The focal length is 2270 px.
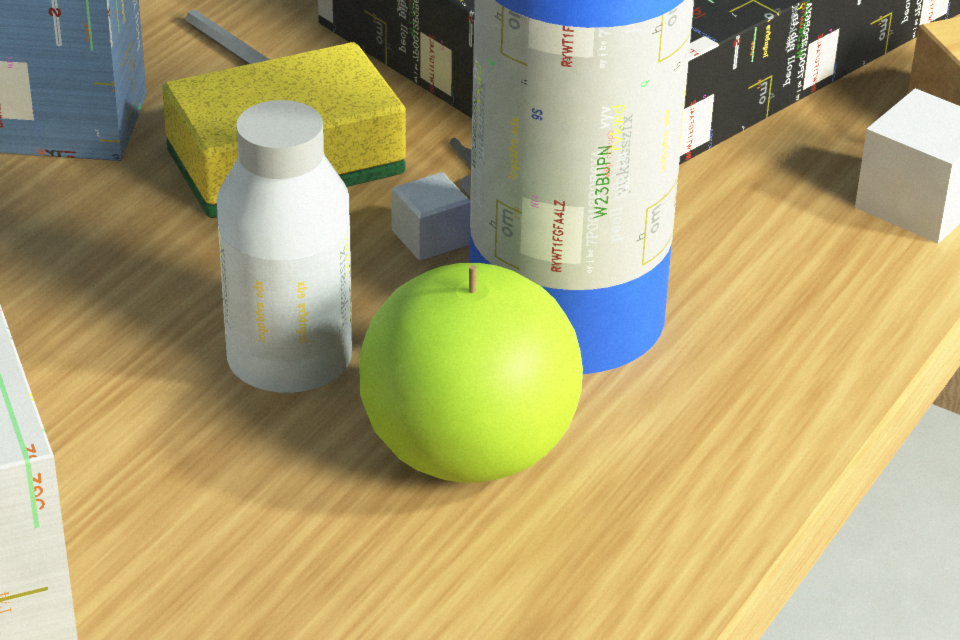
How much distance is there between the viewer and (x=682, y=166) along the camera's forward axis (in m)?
0.957

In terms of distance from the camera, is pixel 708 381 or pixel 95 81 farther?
pixel 95 81

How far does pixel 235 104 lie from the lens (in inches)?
36.48

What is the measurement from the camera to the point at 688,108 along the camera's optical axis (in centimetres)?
94.1

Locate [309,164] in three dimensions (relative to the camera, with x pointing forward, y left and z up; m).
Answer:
(0.790, 0.059, 0.054)

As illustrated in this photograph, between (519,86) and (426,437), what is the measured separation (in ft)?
0.408

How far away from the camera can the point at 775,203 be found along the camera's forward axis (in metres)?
0.938

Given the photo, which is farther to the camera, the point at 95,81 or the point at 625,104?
the point at 95,81

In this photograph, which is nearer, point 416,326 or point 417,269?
point 416,326

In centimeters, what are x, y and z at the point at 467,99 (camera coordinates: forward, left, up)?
(97.8, 0.5, 9.5)

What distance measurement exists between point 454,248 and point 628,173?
0.419 ft

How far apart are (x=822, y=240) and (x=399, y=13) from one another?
21.3 centimetres

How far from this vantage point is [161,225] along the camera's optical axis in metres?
0.917

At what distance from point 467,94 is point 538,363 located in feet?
0.799

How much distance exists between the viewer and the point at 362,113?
36.34 inches

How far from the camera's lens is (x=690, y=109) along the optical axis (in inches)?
37.10

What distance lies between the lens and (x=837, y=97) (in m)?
1.002

